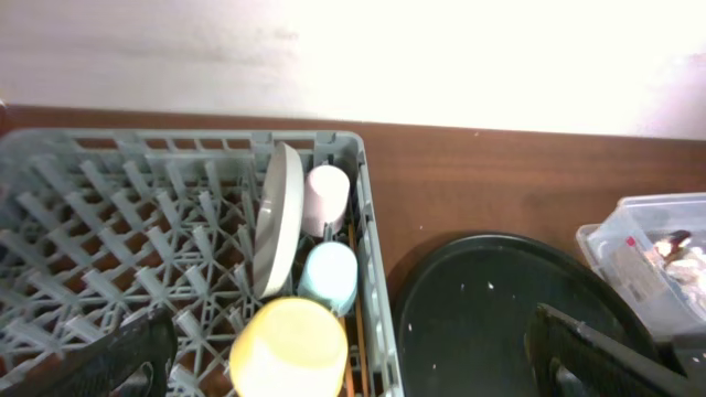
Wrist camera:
1. what sideways move puts the gripper in line with the pink cup @ (327, 185)? Report lengths in millimeters.
Looks like 35 mm left.
2. Along the approach axis only, how far from the fingertips to the pink cup @ (327, 185)? Report lengths in millimeters.
That'd be 361 mm.
